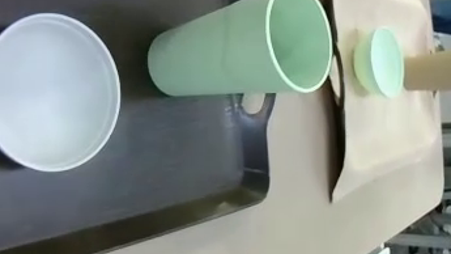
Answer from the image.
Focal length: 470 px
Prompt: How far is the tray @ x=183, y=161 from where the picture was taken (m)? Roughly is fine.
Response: 0.51 meters

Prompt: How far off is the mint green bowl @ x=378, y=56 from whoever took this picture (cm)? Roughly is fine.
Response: 70 centimeters

